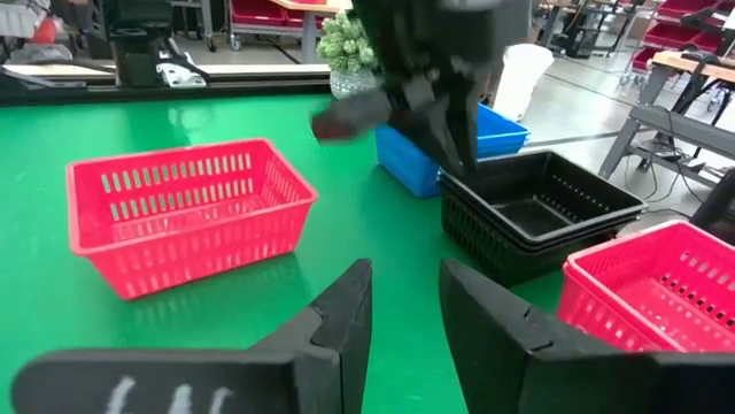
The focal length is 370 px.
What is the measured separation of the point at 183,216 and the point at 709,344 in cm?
41.5

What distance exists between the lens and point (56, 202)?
0.315 m

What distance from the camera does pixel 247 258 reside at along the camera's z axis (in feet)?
0.913

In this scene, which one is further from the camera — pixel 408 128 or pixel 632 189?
pixel 632 189

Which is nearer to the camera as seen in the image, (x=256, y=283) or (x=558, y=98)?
(x=256, y=283)

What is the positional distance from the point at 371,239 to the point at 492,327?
0.265m

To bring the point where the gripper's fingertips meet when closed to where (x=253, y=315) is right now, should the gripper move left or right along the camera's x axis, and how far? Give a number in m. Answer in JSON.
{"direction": "left", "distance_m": 0.088}

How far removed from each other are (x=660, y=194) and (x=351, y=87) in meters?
2.520

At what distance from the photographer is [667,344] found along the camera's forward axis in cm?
19.2

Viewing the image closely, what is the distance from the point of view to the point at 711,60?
190.5cm

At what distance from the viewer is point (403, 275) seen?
0.302m

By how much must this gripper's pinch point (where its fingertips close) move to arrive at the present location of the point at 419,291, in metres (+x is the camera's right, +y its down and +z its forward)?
(0.029, 0.044, 0.181)

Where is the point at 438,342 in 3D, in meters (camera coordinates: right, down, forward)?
(0.047, 0.089, 0.253)

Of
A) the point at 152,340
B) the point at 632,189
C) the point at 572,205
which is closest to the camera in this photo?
the point at 152,340

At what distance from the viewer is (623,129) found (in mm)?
2322

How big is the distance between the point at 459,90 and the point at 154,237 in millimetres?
225

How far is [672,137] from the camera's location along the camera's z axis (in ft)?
7.814

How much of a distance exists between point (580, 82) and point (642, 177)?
2.575 metres

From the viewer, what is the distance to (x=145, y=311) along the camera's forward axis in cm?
24.1

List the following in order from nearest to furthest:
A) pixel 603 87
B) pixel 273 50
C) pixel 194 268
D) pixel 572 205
pixel 194 268 < pixel 572 205 < pixel 273 50 < pixel 603 87

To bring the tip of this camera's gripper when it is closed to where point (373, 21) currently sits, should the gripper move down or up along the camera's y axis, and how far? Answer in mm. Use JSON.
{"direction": "up", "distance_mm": 141}

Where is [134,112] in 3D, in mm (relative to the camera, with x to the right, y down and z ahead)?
(-305, -129, 485)

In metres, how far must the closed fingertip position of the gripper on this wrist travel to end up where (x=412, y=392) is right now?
0.143

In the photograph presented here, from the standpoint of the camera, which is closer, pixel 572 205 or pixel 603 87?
pixel 572 205

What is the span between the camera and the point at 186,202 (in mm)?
323

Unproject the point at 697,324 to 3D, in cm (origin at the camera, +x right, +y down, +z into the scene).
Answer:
(24.7, 8.5, 27.8)

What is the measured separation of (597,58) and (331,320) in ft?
21.093
